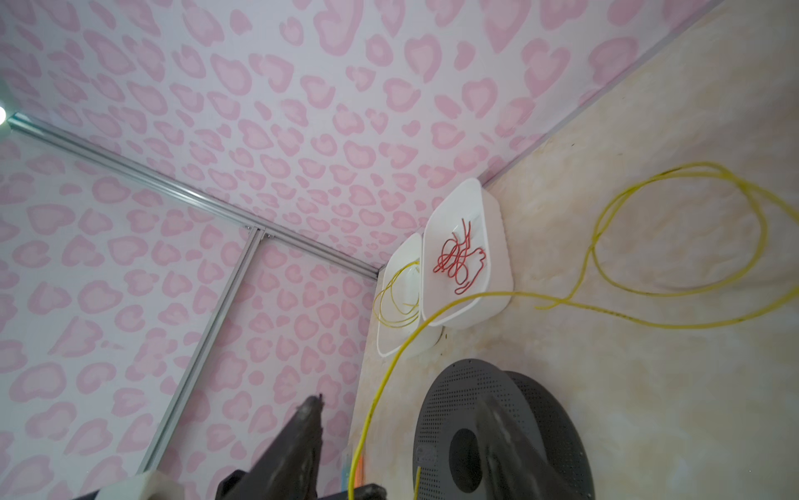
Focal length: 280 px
Q1. Teleop check — nudging the hand 29 cm forward, would it still be short of the grey spool at column 445, row 441?
A1. no

Q2. Please say whether the grey spool at column 445, row 441 lies to the right of the robot's hand.
A2. yes

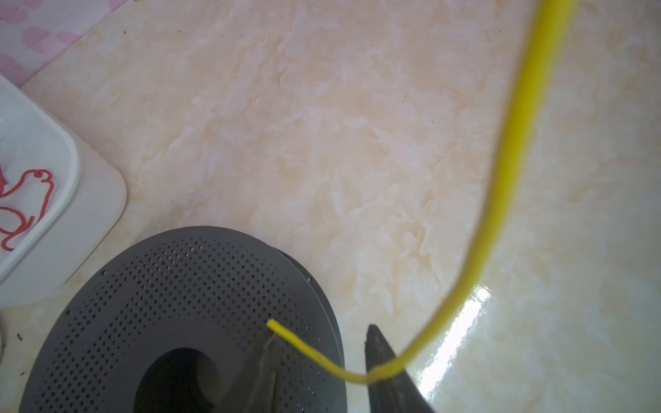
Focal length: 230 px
Q3. Teleop check — nudging the hand 7 cm forward, would it still be short of the dark grey perforated round spool?
A3. no

Q4. Please say whether the dark grey perforated round spool lies to the right of the robot's hand.
A4. no

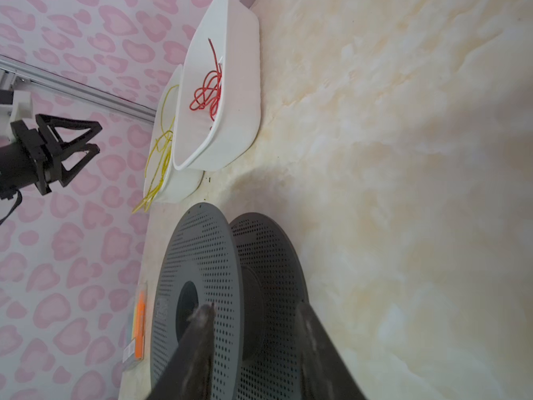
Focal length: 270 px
Q5. Teleop check — nudging the hand 2.6 cm forward, would it still be short of the dark grey perforated round spool at column 269, row 383?
A5. yes

Q6. Please say whether the dark grey perforated round spool at column 269, row 383 lies to the right of the robot's hand.
A6. yes

